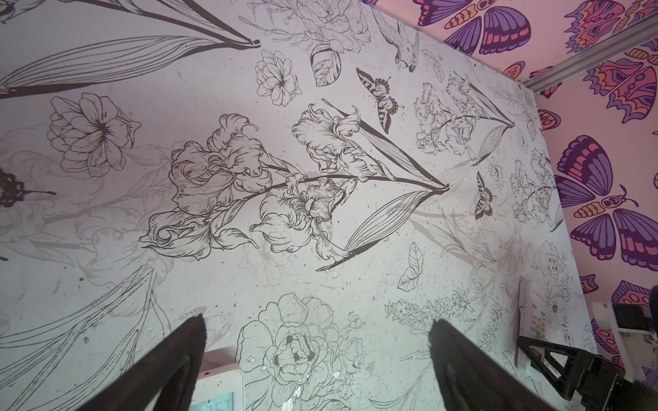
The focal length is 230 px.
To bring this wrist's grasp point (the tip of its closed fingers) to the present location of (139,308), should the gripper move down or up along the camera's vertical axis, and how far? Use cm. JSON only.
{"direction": "down", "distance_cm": 2.6}

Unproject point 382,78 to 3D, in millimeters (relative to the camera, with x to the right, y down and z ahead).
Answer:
(104, -176, 356)

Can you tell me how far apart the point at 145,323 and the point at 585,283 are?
913 millimetres

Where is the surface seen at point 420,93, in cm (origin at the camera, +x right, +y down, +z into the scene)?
(17.9, -17.1, 39.4)

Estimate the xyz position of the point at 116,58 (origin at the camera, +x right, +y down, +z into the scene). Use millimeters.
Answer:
(-171, -115, 198)

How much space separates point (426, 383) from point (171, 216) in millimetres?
340

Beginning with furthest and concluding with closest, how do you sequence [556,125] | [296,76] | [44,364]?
[556,125], [296,76], [44,364]

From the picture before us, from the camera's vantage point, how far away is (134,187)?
188mm

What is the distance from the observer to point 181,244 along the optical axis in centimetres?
19.6

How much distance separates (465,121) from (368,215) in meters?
0.317

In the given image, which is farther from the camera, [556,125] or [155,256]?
[556,125]

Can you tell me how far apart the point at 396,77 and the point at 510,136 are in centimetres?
35.5

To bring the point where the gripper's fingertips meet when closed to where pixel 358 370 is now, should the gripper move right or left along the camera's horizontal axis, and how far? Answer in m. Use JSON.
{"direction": "right", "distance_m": 0.047}

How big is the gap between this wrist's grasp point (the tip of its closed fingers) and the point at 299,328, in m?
0.150

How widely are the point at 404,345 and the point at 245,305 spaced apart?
202mm

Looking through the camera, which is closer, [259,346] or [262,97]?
[259,346]

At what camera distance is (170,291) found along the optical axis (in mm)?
186

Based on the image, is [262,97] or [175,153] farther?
[262,97]

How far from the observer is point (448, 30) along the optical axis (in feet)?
1.578

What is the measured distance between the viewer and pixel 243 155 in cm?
23.4

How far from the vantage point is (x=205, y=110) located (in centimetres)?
22.5

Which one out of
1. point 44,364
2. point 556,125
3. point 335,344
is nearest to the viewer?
point 44,364

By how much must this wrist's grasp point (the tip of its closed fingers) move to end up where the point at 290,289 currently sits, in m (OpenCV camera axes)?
(-0.025, 0.032, 0.137)

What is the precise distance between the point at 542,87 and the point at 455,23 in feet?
1.364

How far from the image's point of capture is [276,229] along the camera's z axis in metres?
0.235

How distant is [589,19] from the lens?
493mm

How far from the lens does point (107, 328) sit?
0.165 m
